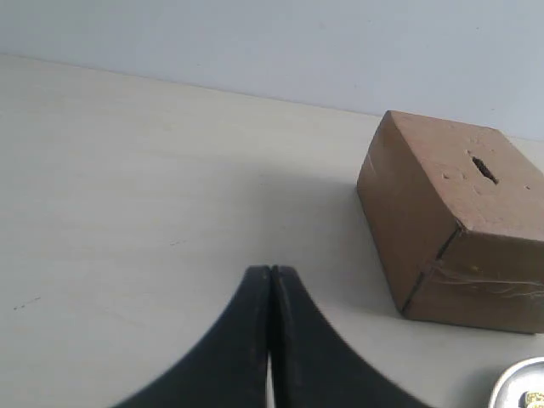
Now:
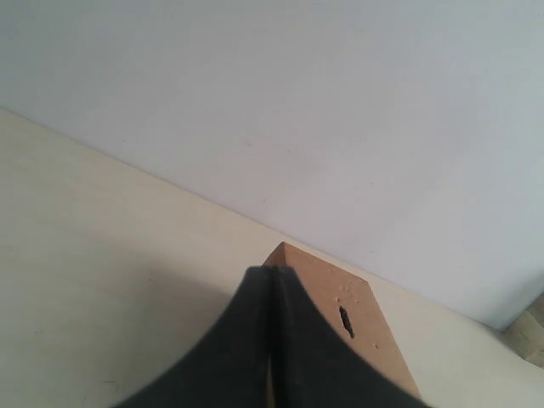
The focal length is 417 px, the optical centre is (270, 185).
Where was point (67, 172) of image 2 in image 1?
[157, 109]
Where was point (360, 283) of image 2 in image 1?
[490, 132]
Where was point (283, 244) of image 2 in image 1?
[389, 112]
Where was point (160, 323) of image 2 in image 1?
[283, 219]
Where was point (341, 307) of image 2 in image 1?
[474, 157]
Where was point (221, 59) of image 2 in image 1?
out of view
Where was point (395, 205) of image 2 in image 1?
[512, 44]
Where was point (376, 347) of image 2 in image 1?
[528, 188]
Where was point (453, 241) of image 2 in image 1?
out of view
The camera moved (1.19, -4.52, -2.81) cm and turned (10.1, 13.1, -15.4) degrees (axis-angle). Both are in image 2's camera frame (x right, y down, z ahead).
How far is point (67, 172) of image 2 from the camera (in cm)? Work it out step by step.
Match in image 1: (157, 109)
Lens distortion: small
Corrected for the turn = (157, 109) rotated by (-10.1, -13.1, 15.4) degrees = (68, 137)
Parallax in y = 137 - 172 = -35 px
Pixels from centre = 137 - 185 = -48 px
Depth = (focal length · move down - pixels from centre · move ahead) / parallax = (417 · (-4.52) - (-48) · (-2.81)) / (-35) = (-1884.84 - 134.88) / (-35) = -2019.72 / (-35) = 57.7 cm
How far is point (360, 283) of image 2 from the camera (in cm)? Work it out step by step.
Match in image 1: (490, 132)
Lens distortion: small
Corrected for the turn = (490, 132) rotated by (-10.1, -13.1, 15.4) degrees = (377, 250)
Parallax in y = 250 - 283 = -33 px
Pixels from centre = 250 - 185 = 65 px
Depth = (focal length · move down - pixels from centre · move ahead) / parallax = (417 · (-4.52) - 65 · (-2.81)) / (-33) = (-1884.84 - (-182.65)) / (-33) = -1702.19 / (-33) = 51.6 cm
